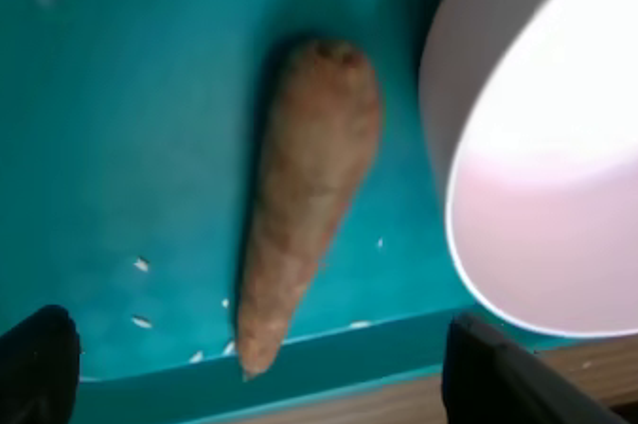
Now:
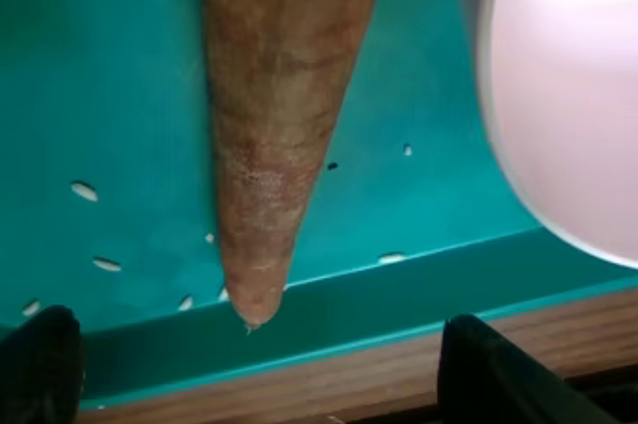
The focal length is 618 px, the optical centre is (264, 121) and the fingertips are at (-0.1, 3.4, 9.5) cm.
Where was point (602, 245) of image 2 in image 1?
[517, 315]
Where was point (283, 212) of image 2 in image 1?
[296, 286]
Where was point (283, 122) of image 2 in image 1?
[312, 224]
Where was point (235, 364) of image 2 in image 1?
[226, 409]
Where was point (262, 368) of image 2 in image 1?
[247, 413]
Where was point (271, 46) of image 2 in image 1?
[314, 178]
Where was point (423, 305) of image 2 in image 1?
[376, 363]
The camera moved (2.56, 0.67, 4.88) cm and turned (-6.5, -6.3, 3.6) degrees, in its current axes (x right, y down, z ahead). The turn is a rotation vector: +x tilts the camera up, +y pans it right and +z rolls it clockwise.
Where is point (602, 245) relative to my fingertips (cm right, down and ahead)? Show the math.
In image 1: (517, 315)
Lens distortion: small, but the point shifts too little to triangulate reliably
Estimated depth ≈ 9.4 cm
Right of the camera = (x - centre x) × depth / focal length = (602 - 264) × 9.4 / 618 = 5.1 cm
Down from the camera = (y - centre y) × depth / focal length = (245 - 121) × 9.4 / 618 = 1.9 cm
From the fingertips = (right, down, depth) - fingertips = (5.1, 1.9, 9.4) - (-0.1, 3.4, 9.5) = (5.2, -1.5, -0.1) cm
If I closed now, would that point be between the fingertips? no
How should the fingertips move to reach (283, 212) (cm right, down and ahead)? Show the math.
In image 1: (296, 286)
Lens distortion: small
Corrected for the turn = (296, 286) rotated by (6.5, 6.3, -3.6) degrees = (371, 210)
Disparity in x = 371 - 283 = 88 px
Pixels from centre = 371 - 264 = 107 px
Depth = (focal length × move right - pixels from centre × move ahead) / disparity = (618 × 2.56 - 107 × 4.88) / 88 = (1582.08 - 522.16) / 88 = 1059.92 / 88 = 12.0 cm
Right of the camera = (x - centre x) × depth / focal length = (283 - 264) × 12.0 / 618 = 0.4 cm
Down from the camera = (y - centre y) × depth / focal length = (212 - 121) × 12.0 / 618 = 1.8 cm
From the fingertips = (right, down, depth) - fingertips = (0.4, 1.8, 12.0) - (-0.1, 3.4, 9.5) = (0.5, -1.6, 2.5) cm
If I closed now, would that point be between the fingertips? no
